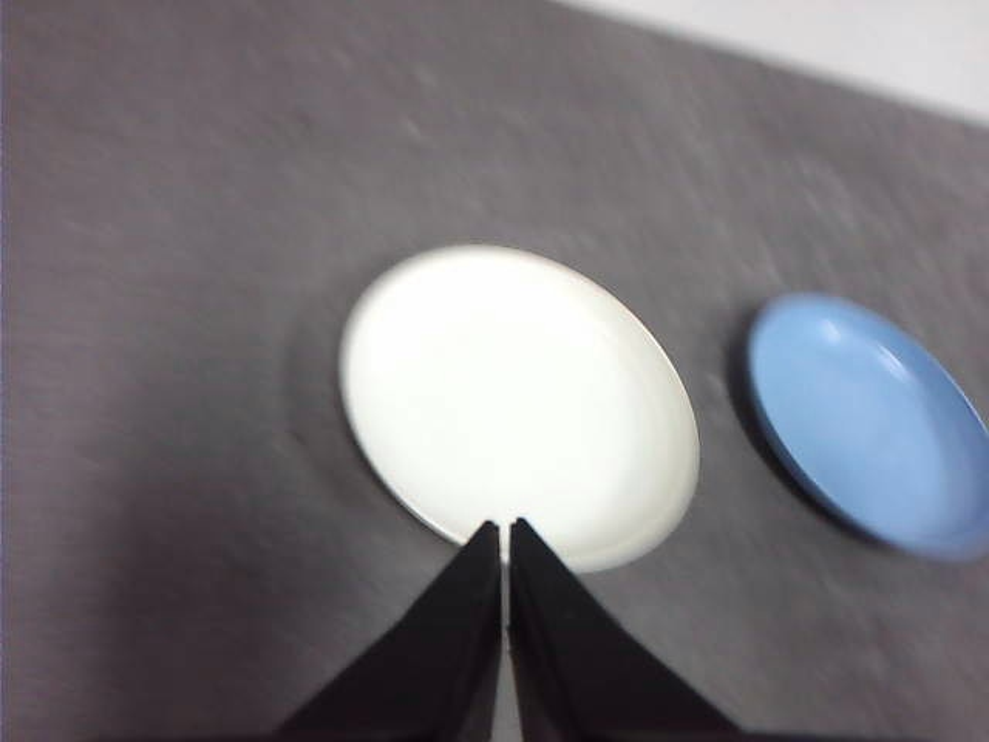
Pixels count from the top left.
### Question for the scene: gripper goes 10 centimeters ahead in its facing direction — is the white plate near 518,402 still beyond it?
yep

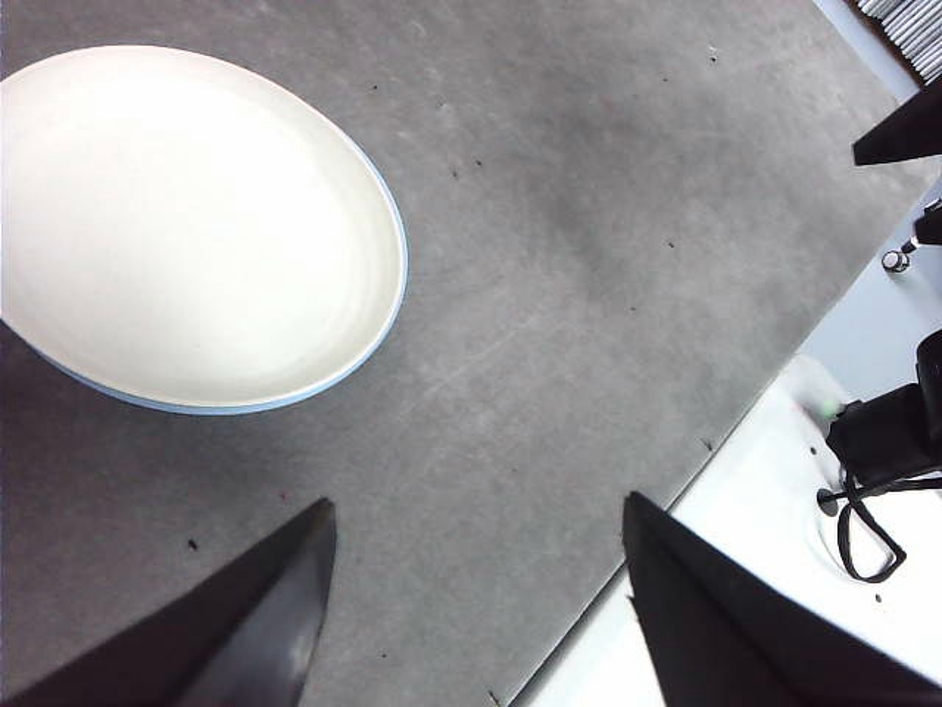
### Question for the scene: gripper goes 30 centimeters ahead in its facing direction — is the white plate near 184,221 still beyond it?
nope

